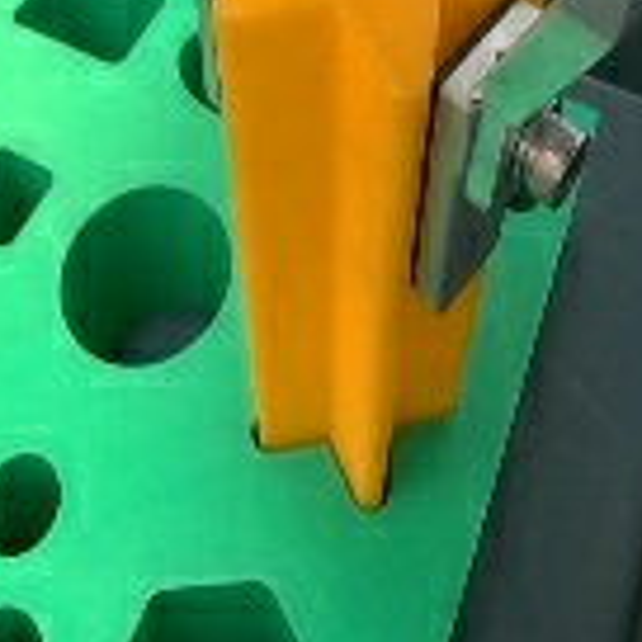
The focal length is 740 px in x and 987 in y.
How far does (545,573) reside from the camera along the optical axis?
0.24m

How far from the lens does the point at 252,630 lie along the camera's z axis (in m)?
0.21

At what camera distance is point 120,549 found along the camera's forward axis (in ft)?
0.62

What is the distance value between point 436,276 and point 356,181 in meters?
0.02

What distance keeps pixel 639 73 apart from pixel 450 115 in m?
0.26

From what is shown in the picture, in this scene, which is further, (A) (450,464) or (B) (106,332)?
(B) (106,332)

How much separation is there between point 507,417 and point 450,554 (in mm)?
35

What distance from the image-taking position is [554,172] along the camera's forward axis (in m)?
0.11

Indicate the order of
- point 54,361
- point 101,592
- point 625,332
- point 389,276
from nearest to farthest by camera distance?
point 389,276 → point 101,592 → point 54,361 → point 625,332

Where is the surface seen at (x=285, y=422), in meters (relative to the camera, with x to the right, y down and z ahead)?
(-0.009, 0.020, 0.192)

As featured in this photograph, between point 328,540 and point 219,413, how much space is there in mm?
41

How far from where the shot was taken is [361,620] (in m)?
0.18

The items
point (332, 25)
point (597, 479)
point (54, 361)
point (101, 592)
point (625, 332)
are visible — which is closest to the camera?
point (332, 25)

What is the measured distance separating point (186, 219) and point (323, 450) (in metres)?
0.09

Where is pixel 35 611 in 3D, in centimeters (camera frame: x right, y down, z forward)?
(-7.1, 5.4, 18.1)

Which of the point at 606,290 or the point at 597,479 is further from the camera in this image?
the point at 606,290

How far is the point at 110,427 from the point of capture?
0.20 metres

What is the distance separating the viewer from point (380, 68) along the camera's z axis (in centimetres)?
11.0

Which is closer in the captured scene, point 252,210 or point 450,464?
point 252,210

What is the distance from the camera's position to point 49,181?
25.0 cm

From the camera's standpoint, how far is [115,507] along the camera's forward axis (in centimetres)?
19.3

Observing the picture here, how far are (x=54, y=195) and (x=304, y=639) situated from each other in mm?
139

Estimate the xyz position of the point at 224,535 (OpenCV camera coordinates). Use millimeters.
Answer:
(-25, 42, 190)
